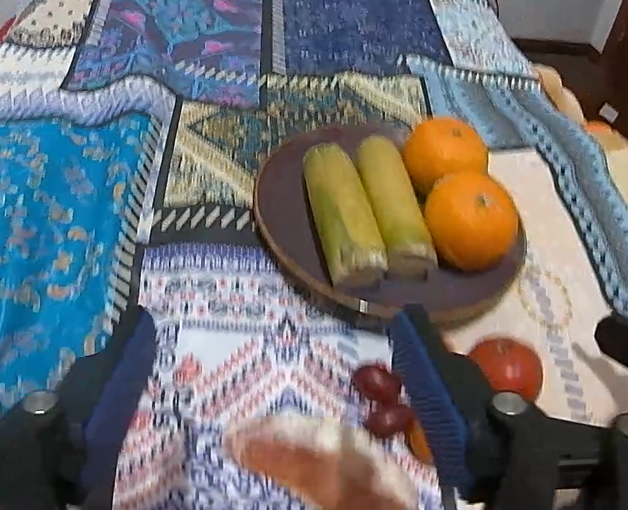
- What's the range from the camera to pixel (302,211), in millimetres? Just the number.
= 300
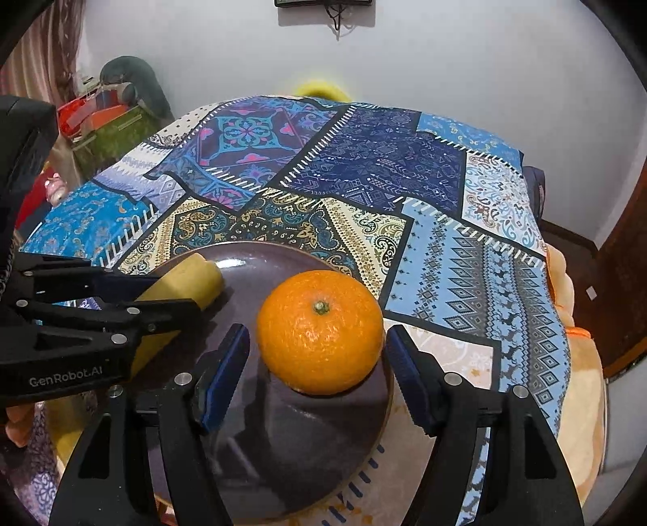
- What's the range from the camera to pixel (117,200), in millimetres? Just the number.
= 236
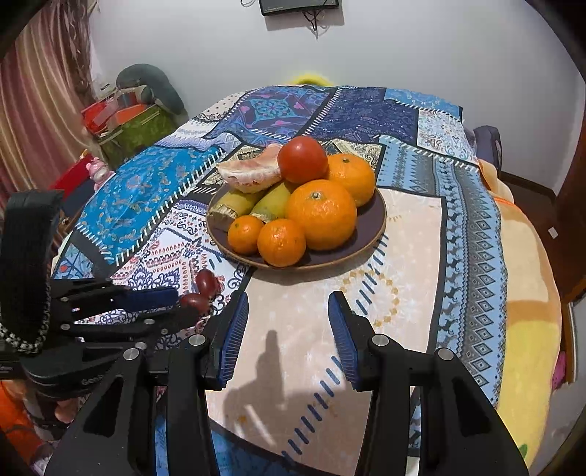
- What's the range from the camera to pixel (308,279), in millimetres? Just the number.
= 190
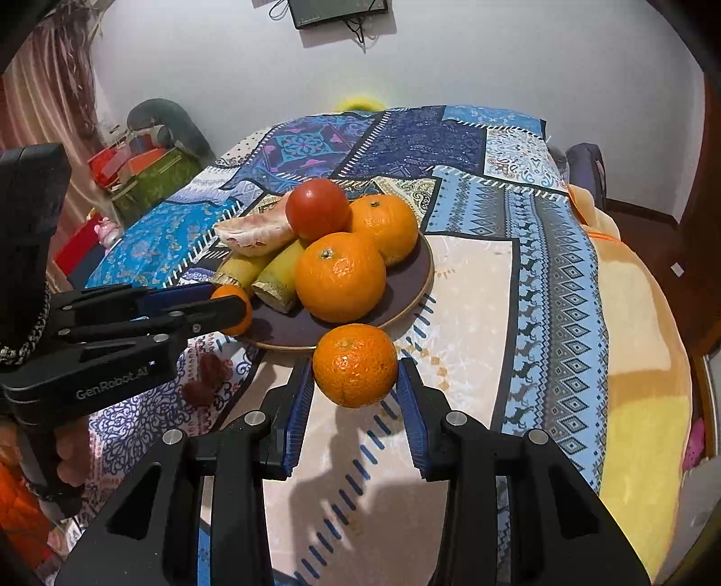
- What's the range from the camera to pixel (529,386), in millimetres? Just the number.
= 144
